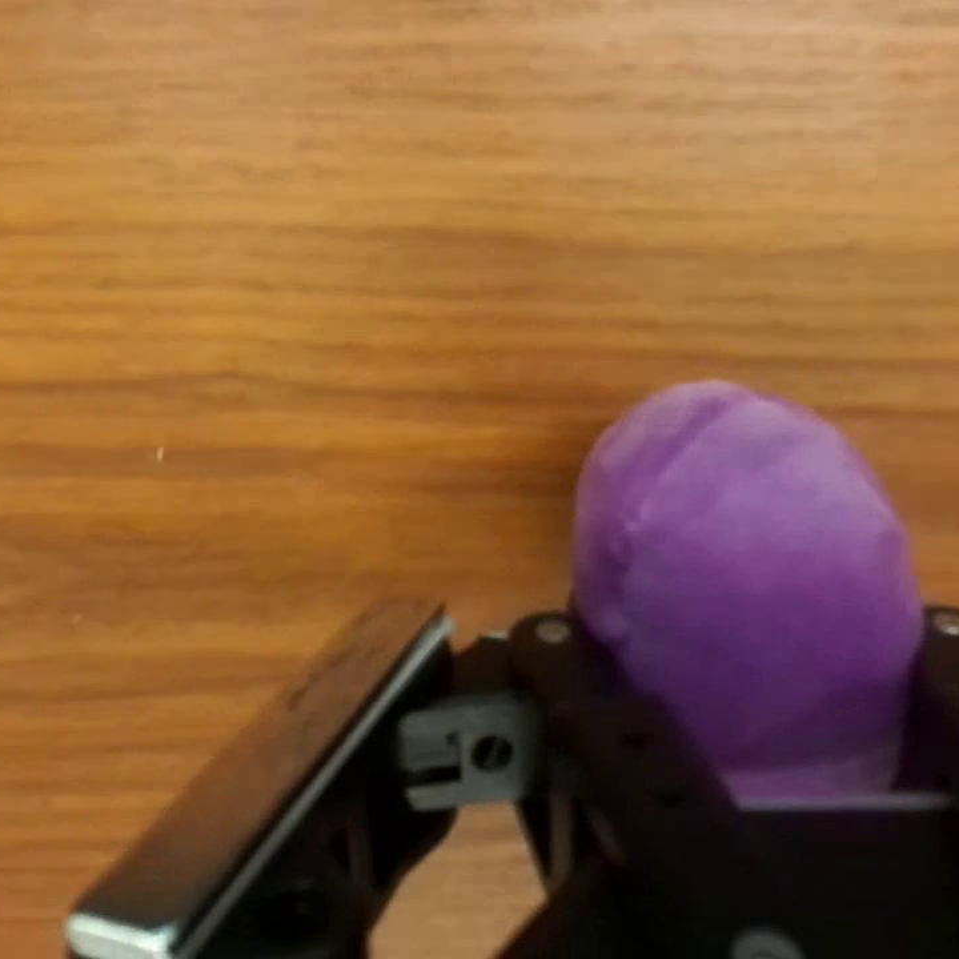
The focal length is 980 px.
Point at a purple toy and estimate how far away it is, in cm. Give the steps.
Position in the image: (746, 597)
Endpoints: (624, 417), (898, 754)
Size in pixels = sqrt((898 - 624)**2 + (754 - 417)**2) = 434 px
Real size ~ 5.7 cm
Depth = focal length * real size / size in pixels = 980 * 5.7 / 434 = 12.9 cm
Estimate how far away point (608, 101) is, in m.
0.168
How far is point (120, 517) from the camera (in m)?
0.179
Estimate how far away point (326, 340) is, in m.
0.174
